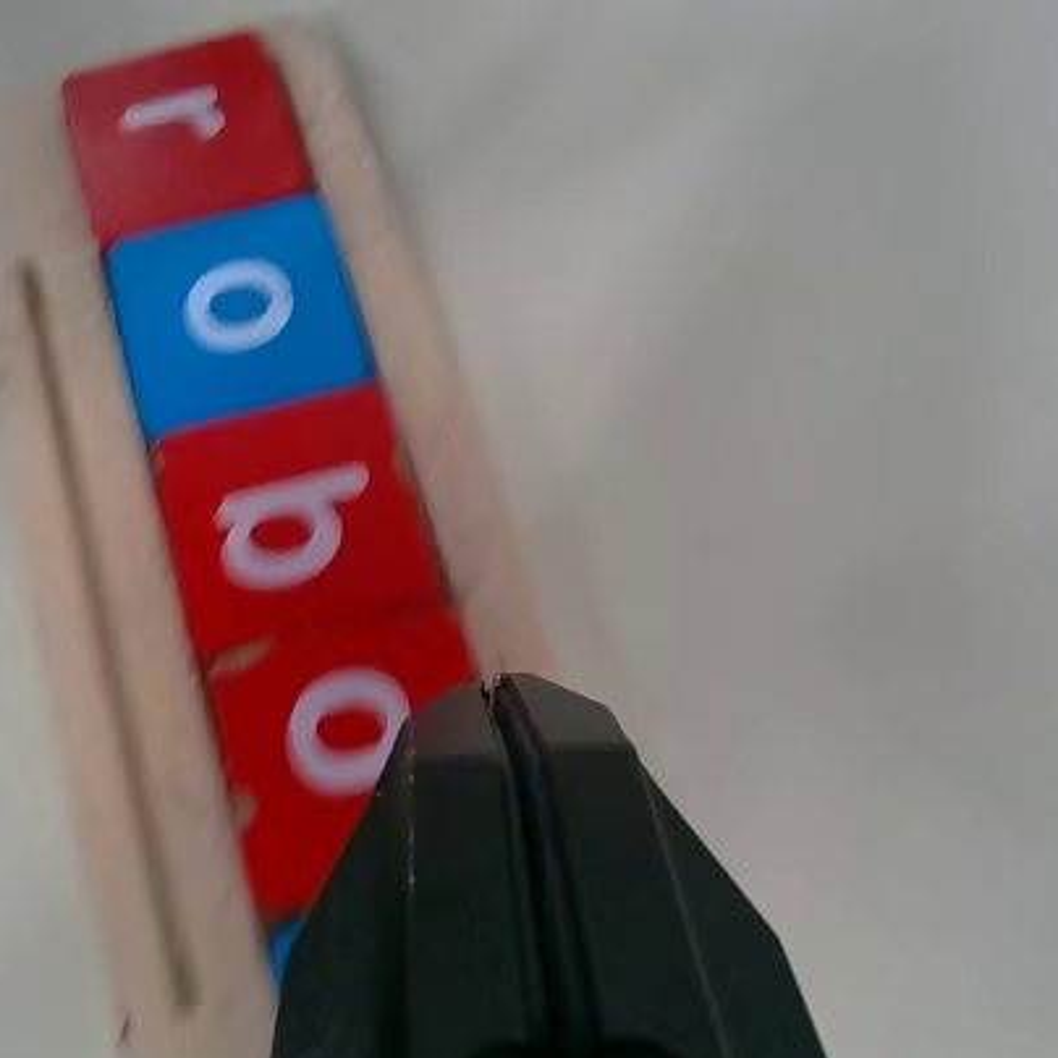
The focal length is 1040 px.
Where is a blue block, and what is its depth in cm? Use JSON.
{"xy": [234, 302], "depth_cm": 14.4}
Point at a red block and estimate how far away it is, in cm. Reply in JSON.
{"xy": [187, 132], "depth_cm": 15.3}
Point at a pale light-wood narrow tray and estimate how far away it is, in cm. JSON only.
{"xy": [182, 941], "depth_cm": 11.3}
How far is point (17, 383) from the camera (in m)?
0.142
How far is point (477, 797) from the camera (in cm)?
7.1
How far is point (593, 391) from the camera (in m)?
0.154
